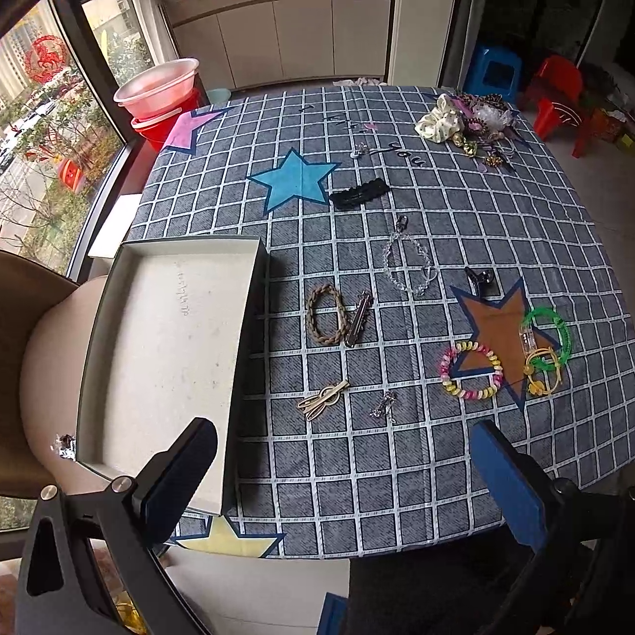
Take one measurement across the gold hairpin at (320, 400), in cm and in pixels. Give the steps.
Real size ~ 5.5 cm
Endpoints: (302, 413), (348, 382)
Size in pixels = sqrt((348 - 302)**2 + (413 - 382)**2) = 55 px
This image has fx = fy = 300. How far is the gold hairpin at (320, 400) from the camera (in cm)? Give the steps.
Distance from the camera = focal length * real size / size in pixels = 300 * 5.5 / 55 = 30.0 cm
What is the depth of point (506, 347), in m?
0.308
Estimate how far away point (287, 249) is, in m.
0.346
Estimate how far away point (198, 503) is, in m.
0.249
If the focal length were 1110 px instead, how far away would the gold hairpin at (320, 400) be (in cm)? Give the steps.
Distance from the camera = focal length * real size / size in pixels = 1110 * 5.5 / 55 = 111.0 cm
